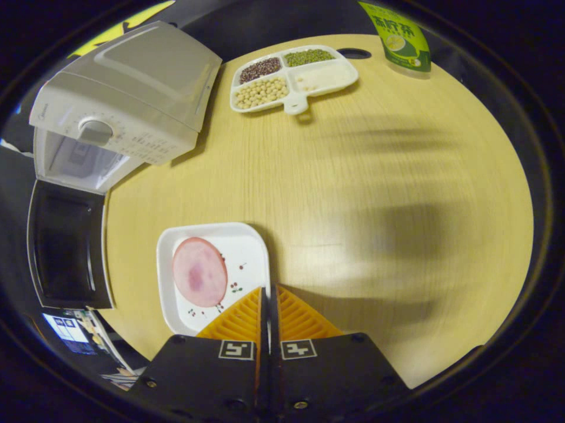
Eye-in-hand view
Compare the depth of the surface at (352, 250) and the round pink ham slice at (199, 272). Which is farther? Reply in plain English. The round pink ham slice at (199, 272), by depth.
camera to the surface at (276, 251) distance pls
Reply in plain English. Close to 6.1 inches.
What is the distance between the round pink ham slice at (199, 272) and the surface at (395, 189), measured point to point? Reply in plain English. It's about 7.8 inches.
